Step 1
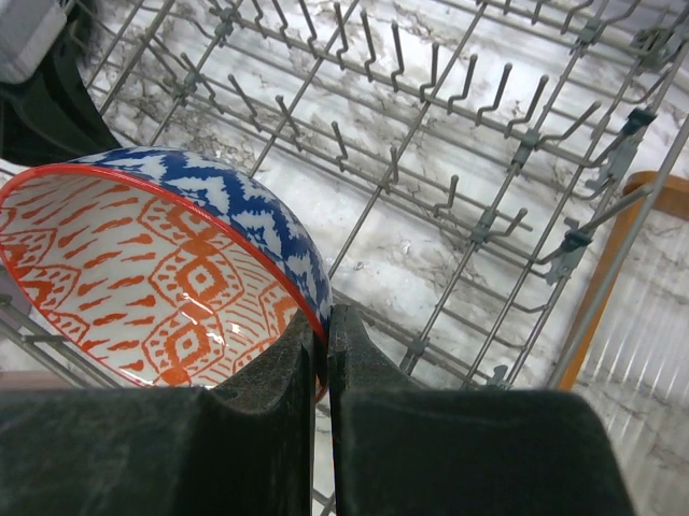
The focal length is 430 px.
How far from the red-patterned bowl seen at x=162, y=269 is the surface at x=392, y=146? approximately 235 millimeters
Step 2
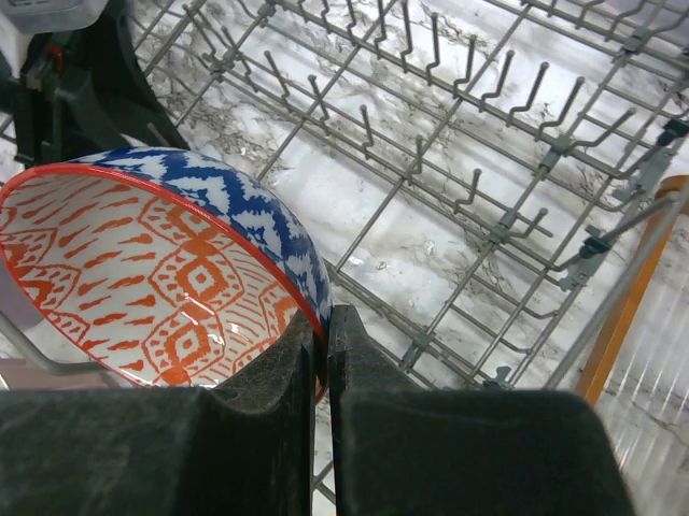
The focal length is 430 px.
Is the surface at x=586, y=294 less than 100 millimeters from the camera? nope
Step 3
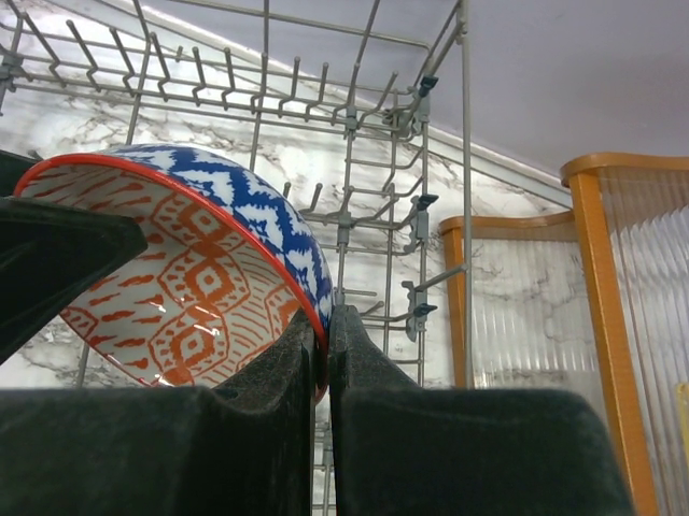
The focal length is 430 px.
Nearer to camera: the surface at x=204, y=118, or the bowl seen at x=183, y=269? the bowl seen at x=183, y=269
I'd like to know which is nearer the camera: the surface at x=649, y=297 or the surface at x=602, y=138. the surface at x=649, y=297
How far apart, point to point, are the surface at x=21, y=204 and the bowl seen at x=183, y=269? approximately 65 millimeters
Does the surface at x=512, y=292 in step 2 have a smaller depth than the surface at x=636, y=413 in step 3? nope
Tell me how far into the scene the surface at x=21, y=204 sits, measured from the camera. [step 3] approximately 129 millimeters
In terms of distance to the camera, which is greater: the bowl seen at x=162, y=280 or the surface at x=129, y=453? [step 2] the bowl seen at x=162, y=280
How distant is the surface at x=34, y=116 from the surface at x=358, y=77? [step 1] approximately 282 millimeters
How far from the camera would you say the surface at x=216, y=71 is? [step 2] approximately 451 millimeters
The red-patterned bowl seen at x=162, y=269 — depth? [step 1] approximately 180 millimeters
